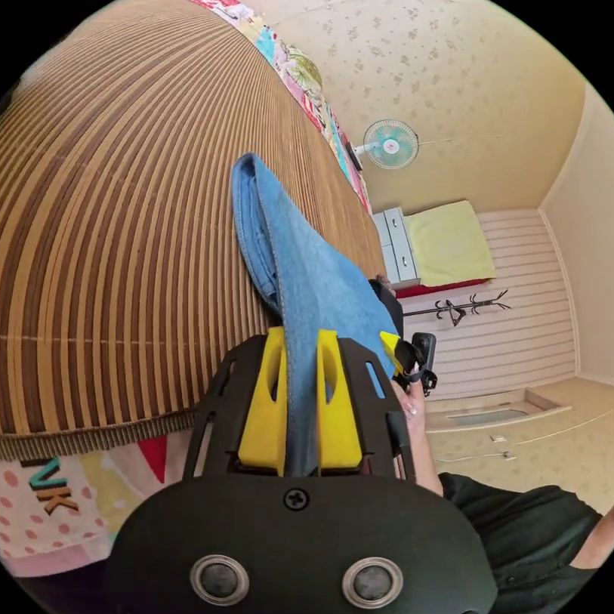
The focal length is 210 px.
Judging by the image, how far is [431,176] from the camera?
80.50 inches

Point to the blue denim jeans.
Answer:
(303, 281)

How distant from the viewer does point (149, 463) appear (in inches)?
3.73

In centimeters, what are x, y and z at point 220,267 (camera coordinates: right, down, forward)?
(-8.1, -3.9, 19.1)

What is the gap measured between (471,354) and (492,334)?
0.423 meters

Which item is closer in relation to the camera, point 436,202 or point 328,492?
point 328,492

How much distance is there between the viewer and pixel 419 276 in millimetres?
2387

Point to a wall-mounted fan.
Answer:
(390, 145)

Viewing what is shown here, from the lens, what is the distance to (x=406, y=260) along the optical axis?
2.457 metres

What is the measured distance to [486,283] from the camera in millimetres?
2315

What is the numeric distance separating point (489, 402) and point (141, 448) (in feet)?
11.517

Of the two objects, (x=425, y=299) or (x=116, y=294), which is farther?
(x=425, y=299)

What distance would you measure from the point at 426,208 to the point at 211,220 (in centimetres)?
330.6

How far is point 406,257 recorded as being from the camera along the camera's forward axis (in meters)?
2.461

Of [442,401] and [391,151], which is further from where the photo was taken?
[442,401]

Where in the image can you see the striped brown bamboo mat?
[106, 229]

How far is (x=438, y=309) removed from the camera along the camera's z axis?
2500mm

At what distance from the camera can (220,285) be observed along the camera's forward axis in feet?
0.614

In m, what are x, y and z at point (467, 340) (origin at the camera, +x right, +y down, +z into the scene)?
(2.222, 0.394, 2.425)

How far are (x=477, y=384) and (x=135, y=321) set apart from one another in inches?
137.25
